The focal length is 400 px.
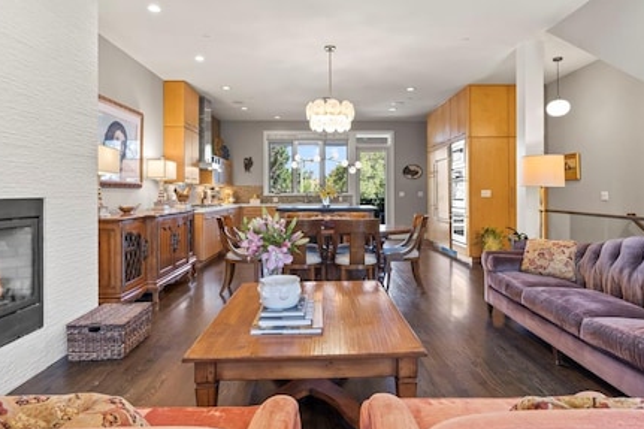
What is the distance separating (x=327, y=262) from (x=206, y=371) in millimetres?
2799

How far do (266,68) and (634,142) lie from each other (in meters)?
5.11

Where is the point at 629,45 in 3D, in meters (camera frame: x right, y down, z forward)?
(2.65, -1.45, 3.21)

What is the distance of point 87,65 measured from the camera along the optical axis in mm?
3149

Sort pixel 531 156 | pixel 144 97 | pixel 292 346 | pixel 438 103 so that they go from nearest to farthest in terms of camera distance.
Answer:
pixel 292 346 → pixel 531 156 → pixel 144 97 → pixel 438 103

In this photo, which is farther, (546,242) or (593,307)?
(546,242)

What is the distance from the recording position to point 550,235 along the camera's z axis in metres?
6.38

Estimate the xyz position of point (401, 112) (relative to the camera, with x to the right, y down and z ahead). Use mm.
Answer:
(1853, -2383, 9015)

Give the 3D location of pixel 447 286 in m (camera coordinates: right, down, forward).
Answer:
(1.61, 0.89, 5.07)

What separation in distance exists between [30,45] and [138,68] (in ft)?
10.1

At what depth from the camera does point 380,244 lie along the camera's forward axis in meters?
4.56

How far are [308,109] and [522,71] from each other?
2.71 m

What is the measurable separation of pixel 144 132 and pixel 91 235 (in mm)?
2684

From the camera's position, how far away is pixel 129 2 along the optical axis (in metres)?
3.68

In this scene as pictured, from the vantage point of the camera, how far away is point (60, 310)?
3015 millimetres

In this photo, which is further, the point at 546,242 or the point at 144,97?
the point at 144,97

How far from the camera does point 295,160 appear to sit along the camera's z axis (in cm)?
972

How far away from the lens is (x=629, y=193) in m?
5.20

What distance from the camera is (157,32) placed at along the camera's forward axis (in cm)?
436

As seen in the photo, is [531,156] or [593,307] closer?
[593,307]

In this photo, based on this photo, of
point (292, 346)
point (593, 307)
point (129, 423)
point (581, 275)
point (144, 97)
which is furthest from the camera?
point (144, 97)

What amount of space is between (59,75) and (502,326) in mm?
4055

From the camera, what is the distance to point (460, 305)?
4210 millimetres
